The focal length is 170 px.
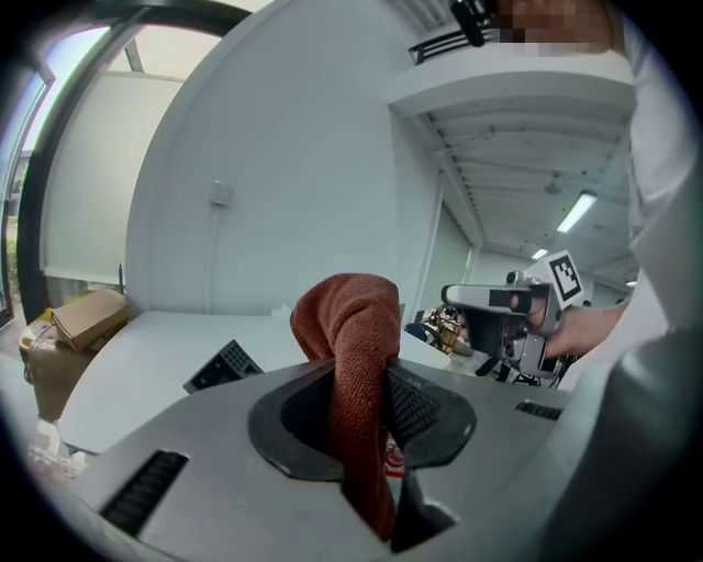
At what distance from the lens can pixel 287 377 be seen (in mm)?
75

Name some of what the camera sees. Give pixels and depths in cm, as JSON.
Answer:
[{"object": "cloth", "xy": [354, 329], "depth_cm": 9.7}]

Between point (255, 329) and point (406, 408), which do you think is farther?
point (255, 329)

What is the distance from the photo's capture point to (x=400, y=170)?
123.7 centimetres

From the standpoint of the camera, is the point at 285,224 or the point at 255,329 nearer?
the point at 255,329

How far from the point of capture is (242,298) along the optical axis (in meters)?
0.696

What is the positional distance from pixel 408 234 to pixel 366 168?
0.747 meters

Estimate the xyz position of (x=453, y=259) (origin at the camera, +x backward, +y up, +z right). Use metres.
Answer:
(-3.257, 0.424, 2.149)

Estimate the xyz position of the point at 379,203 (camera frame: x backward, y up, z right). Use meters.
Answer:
(-1.160, 0.562, 0.194)

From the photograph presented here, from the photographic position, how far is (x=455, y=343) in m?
2.363

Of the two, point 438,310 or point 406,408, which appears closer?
point 406,408

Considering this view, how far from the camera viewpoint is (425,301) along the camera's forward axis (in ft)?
8.888

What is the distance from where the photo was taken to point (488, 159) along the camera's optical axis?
141.4 centimetres

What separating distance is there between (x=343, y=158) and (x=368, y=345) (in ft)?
3.585

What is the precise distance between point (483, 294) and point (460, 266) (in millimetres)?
4536

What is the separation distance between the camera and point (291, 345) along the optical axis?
55.2 centimetres

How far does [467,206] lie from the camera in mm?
2414

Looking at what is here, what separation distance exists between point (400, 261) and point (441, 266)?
1.749m
